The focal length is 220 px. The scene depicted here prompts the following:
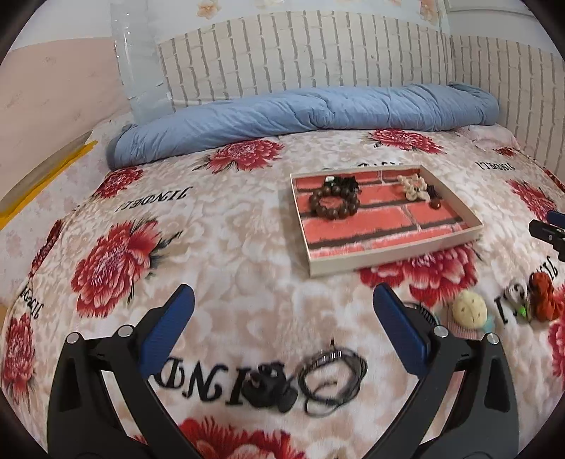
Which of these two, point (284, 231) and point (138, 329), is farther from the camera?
point (284, 231)

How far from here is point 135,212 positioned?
49.2 cm

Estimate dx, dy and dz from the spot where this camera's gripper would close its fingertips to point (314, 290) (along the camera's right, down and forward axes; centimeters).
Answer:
(4.1, 5.0, 14.1)

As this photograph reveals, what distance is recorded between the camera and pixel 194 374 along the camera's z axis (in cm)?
19.1

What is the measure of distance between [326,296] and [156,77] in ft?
4.460

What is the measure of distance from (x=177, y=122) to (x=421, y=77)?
1.419 meters

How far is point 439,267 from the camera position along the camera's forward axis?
0.871 feet

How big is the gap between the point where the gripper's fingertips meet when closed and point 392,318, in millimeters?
69

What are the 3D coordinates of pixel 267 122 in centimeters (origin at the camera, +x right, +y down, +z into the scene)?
(-5.4, -37.7, 74.6)

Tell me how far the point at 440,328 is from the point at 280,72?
49.19 inches

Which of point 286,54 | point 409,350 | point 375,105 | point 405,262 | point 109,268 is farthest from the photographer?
point 286,54

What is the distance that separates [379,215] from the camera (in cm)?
36.5

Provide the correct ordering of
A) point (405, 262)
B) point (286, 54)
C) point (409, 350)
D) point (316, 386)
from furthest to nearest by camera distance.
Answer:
point (286, 54) > point (405, 262) > point (316, 386) > point (409, 350)

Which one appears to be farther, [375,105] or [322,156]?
[375,105]

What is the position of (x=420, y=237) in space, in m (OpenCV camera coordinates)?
(0.229, 0.022, 0.309)

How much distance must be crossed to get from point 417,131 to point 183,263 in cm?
96.4

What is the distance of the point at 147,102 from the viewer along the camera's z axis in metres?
0.957

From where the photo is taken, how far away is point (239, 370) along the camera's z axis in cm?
19.8

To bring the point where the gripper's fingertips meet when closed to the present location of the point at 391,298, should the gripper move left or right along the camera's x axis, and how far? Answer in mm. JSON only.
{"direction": "right", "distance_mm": 52}

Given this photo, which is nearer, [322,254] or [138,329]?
[138,329]

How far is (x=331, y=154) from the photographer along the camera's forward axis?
595 millimetres

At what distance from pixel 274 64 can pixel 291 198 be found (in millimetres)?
946

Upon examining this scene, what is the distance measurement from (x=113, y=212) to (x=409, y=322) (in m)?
0.727

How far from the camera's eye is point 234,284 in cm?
29.2

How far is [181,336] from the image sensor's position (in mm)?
232

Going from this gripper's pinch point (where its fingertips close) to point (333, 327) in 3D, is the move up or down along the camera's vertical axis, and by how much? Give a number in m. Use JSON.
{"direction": "down", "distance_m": 0.085}

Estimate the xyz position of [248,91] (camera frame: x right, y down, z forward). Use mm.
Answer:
(-182, -728, 1024)
